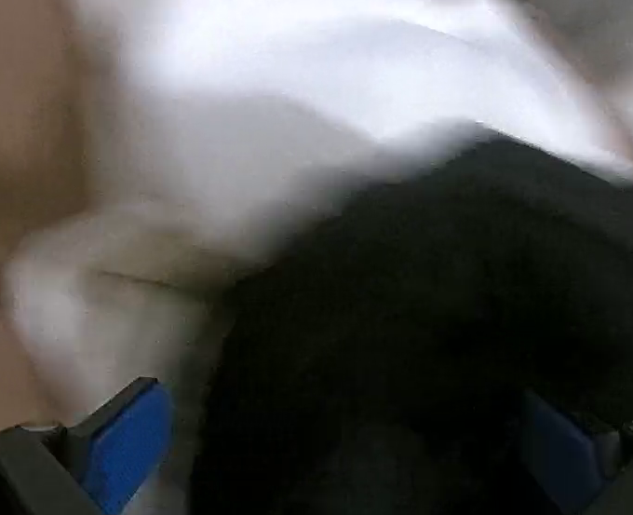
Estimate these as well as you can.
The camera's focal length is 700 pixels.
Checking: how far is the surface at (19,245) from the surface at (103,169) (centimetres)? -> 5.9 centimetres.
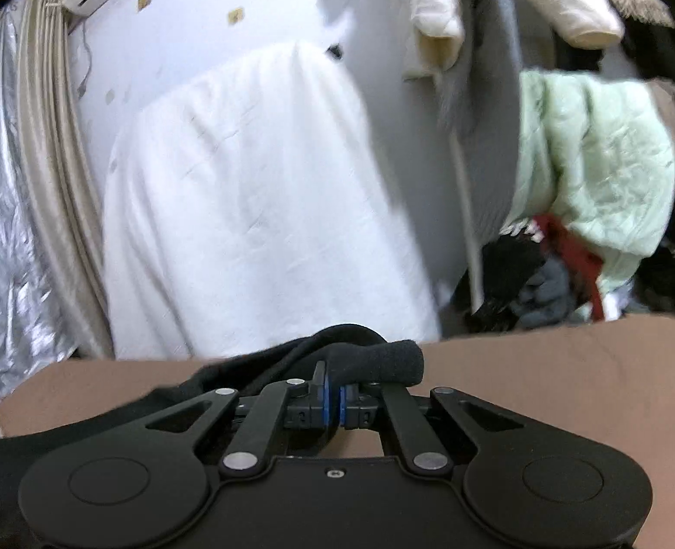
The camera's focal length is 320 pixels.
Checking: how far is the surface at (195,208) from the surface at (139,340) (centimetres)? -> 38.7 centimetres.
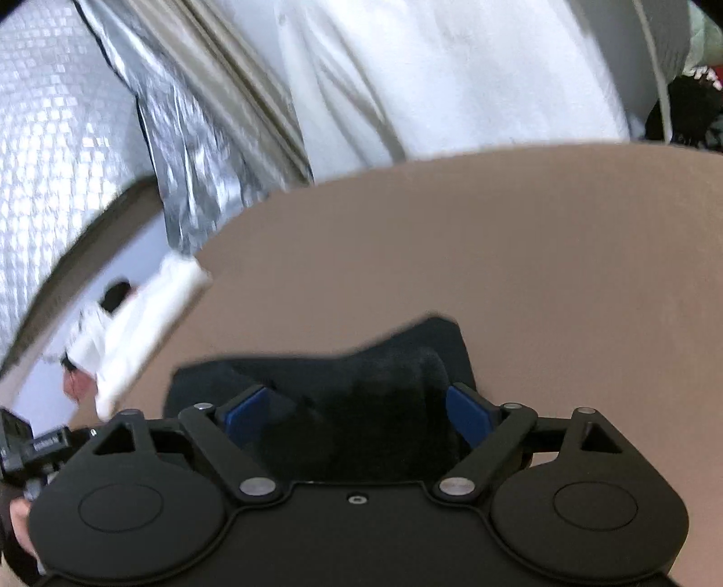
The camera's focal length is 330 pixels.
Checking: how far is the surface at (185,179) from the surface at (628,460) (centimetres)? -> 128.9 centimetres.
